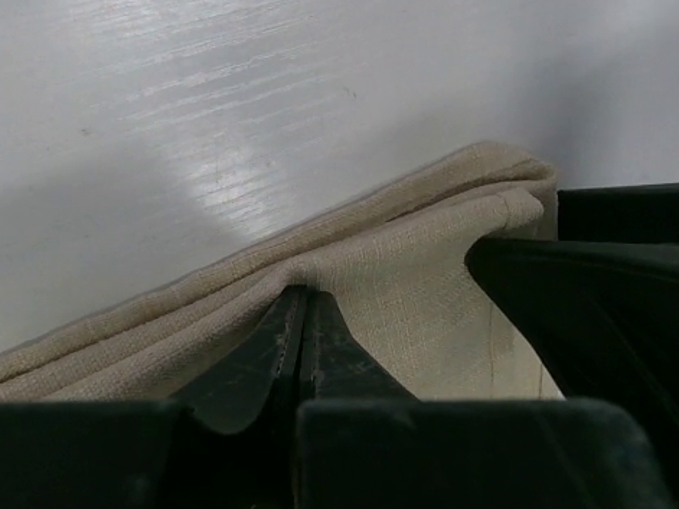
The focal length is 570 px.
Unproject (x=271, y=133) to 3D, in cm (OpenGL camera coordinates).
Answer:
(-1.6, 2.9, -13.2)

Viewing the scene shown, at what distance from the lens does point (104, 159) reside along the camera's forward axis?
0.379 ft

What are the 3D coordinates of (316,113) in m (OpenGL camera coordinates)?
(-0.006, 0.034, -0.136)

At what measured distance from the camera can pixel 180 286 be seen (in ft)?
0.434

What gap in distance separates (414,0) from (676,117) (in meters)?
0.132

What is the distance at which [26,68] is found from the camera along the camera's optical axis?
10.3 centimetres

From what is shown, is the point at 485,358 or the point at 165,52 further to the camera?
the point at 485,358

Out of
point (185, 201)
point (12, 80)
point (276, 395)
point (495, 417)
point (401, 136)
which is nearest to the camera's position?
point (495, 417)

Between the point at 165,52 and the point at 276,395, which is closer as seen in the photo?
the point at 276,395

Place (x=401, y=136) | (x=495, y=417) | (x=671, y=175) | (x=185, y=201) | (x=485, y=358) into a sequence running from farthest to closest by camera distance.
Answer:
(x=671, y=175)
(x=485, y=358)
(x=401, y=136)
(x=185, y=201)
(x=495, y=417)

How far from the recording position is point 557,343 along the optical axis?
0.154 meters

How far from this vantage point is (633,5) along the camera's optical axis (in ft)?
0.586

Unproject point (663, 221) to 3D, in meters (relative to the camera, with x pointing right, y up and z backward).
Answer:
(0.091, 0.009, -0.159)

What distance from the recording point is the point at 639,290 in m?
0.131

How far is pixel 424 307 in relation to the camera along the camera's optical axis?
17.3cm

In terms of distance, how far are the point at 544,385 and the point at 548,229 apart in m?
0.074

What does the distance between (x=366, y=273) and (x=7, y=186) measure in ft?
0.289

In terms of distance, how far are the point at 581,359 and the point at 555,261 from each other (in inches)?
1.07

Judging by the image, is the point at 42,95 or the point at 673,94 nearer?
the point at 42,95

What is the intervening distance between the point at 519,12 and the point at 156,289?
0.123 metres

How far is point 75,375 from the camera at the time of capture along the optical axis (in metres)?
0.123

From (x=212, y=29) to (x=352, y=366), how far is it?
7.6 centimetres

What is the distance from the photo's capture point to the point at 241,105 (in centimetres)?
12.6
